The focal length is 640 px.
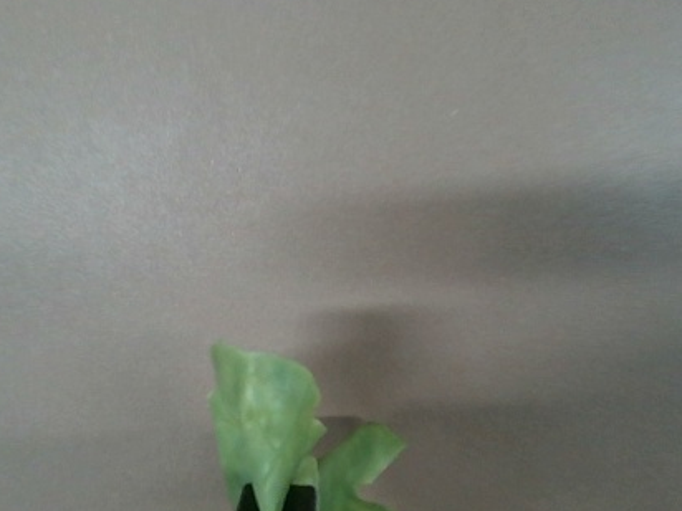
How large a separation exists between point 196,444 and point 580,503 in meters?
0.14

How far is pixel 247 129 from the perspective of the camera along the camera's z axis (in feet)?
0.73

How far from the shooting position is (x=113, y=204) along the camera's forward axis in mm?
225

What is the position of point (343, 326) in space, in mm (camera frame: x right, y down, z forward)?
(1, 25, 225)

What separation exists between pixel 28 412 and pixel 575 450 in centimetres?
20.0

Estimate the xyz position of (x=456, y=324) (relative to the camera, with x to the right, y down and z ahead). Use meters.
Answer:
(0.040, 0.024, 0.224)

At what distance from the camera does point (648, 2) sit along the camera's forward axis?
0.22 metres

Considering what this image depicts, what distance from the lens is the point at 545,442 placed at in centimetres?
22.6

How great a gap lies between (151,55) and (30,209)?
6.9 centimetres

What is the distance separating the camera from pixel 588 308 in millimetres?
223

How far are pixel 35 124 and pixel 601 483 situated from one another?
238mm

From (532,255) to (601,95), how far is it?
0.188 ft

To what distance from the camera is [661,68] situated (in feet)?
0.71

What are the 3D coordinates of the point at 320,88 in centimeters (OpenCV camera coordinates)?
(-0.7, -5.6, 22.1)

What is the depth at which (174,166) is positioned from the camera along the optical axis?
0.734ft

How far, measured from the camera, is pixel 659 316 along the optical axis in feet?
0.73

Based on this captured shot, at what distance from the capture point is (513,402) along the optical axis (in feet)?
0.74
